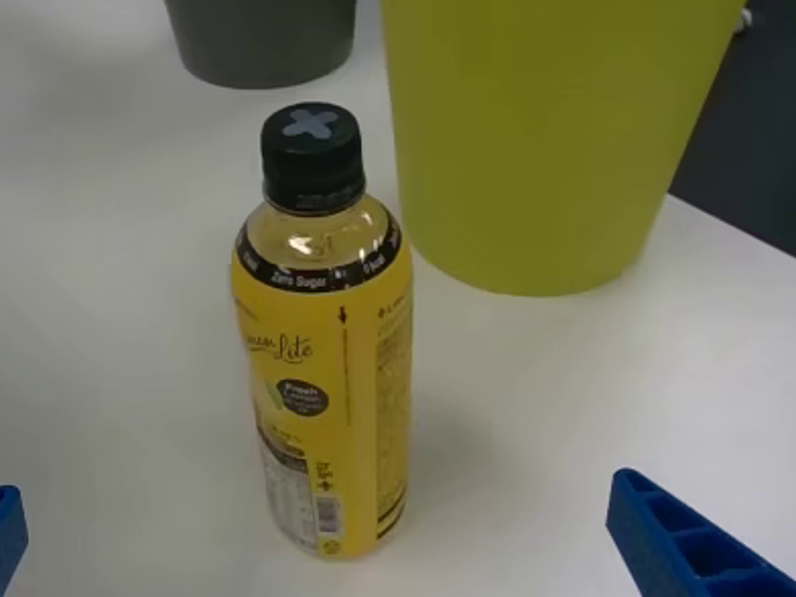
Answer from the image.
estimated width of the bottle:
5.9 centimetres
3D dist the green bin at column 575, row 43 to the bottle at column 323, row 336:
18.5 centimetres
the green bin/the bottle farther from lens:
The green bin
